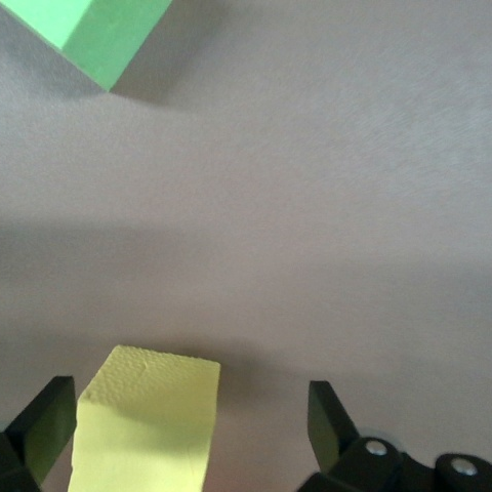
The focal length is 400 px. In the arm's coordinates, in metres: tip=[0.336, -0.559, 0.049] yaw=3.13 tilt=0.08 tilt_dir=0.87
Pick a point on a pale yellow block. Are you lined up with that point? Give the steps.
Pale yellow block: pixel (147, 409)
Spot straight below the gripper: (203, 347)
Error right in the image ≈ -0.018 m
Error up in the image ≈ -0.003 m
Image right, in the arm's axes = (cos(yaw), sin(yaw)) = (cos(3.13), sin(3.13)) = (-1.000, 0.012)
Image up, in the arm's axes = (-sin(yaw), cos(yaw)) = (-0.012, -1.000)
Move = error right × image right + error up × image up = -0.018 × (-1.000, 0.012) + (-0.003) × (-0.012, -1.000) = (0.018, 0.003) m
New position = tip + move = (0.336, -0.559) + (0.018, 0.003) = (0.354, -0.556) m
Distance to move = √(0.018² + 0.003²) = 0.018 m
Lined up (within 0.02 m)? 0.018 < 0.02, so yes
